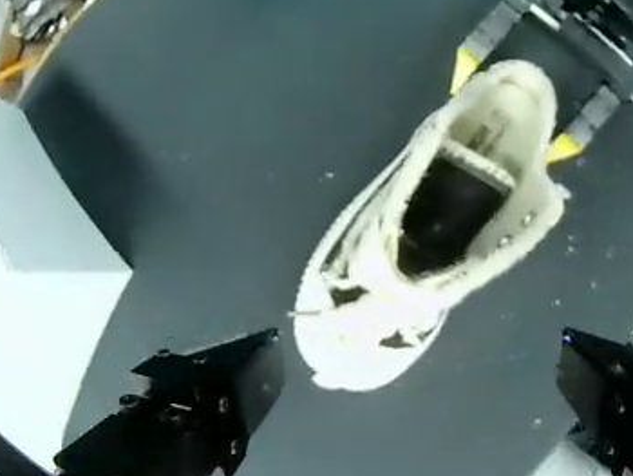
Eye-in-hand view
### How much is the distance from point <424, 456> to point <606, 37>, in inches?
13.8

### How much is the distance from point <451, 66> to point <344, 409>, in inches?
11.5

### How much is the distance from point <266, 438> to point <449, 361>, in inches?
6.4

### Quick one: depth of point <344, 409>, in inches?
10.9

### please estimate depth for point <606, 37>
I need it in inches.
7.1

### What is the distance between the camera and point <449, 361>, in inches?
10.5

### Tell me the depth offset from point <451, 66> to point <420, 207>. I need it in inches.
-2.5

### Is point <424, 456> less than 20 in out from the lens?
Yes.

